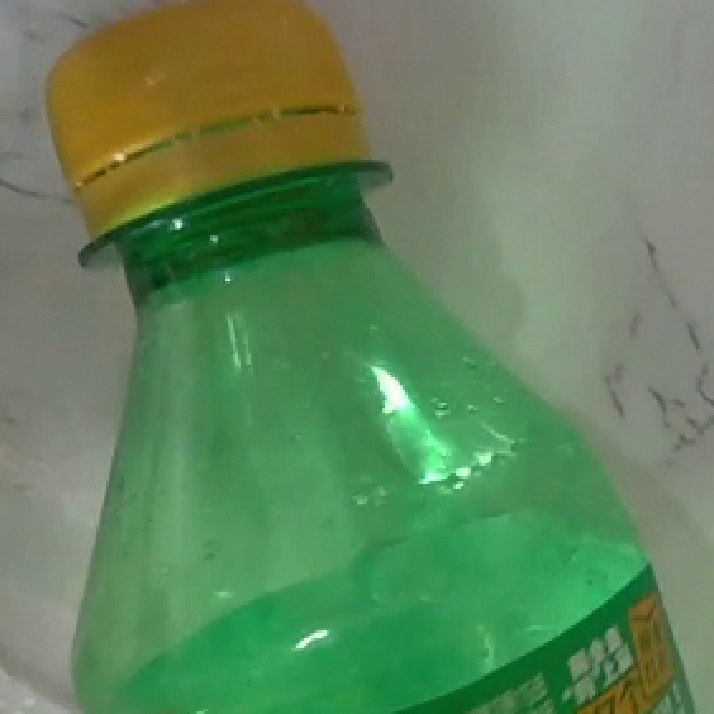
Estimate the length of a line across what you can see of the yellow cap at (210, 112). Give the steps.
True size ≈ 1.9 cm
Opposite edges: (183, 4), (230, 188)
Size in pixels = √((230 - 183)² + (188 - 4)²) = 190 px
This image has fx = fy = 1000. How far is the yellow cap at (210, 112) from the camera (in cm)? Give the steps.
Depth = focal length × true size / size in pixels = 1000 × 1.9 / 190 = 10.0 cm
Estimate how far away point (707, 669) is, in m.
0.142
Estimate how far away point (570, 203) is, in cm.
13.1
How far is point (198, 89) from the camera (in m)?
0.093
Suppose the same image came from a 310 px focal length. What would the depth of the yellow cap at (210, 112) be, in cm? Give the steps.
Depth = focal length × true size / size in pixels = 310 × 1.9 / 190 = 3.1 cm
